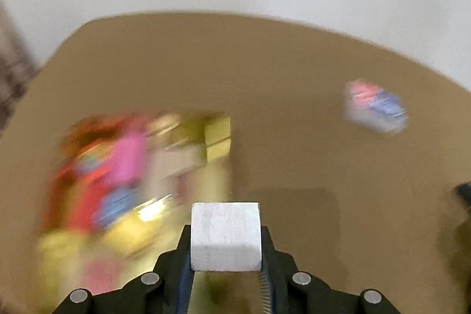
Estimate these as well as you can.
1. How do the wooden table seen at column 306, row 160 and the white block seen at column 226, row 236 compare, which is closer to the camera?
The white block is closer.
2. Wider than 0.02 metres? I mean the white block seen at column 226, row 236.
Yes
